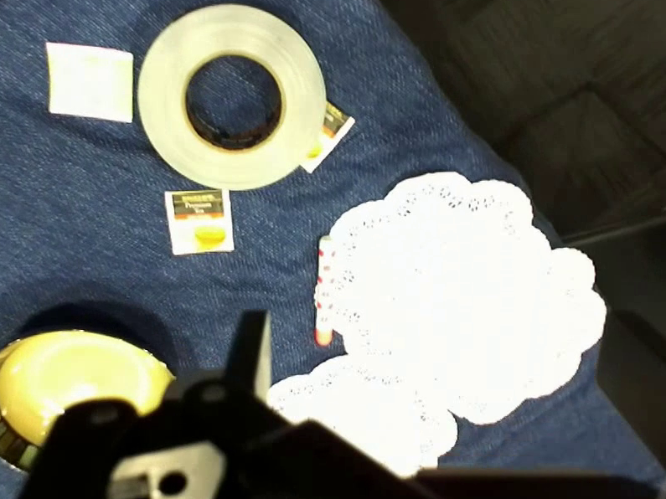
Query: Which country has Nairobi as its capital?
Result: Nairobi is the capital of Kenya.
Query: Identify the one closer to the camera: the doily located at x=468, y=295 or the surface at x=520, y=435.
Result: doily located at x=468, y=295
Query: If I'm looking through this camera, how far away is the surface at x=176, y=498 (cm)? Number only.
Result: 11.3
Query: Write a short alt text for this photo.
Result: A roll of tape, tea packets, white doilies and a yellow bowl on dark blue fabric, seen from a robot gripper.
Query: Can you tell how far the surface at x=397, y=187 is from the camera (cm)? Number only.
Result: 59.5
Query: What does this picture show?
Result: It shows a blue cloth-covered surface holding a roll of tape, small tea packets, two lacy white doilies, a thin white and red stick-like object and a shiny yellow bowl, with part of a black gripper in the foreground.
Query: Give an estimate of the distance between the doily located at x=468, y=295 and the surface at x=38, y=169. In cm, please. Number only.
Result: 44.4
